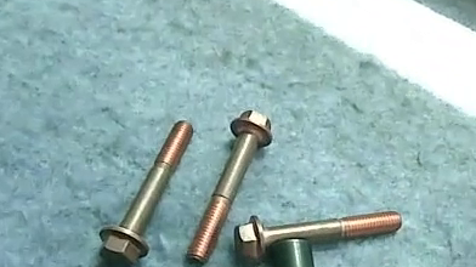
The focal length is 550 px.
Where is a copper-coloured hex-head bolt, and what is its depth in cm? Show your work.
Pixel: (251, 126)
Endpoints: (207, 260), (258, 112)
Apparent size = √((258 − 207)² + (260 − 112)²) = 157 px
Actual size ≈ 7.3 cm
Depth = focal length × actual size ÷ apparent size = 550 × 7.3 ÷ 157 = 25.6 cm
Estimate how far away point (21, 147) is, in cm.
24.8
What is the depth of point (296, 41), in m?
0.301
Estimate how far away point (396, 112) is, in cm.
28.7
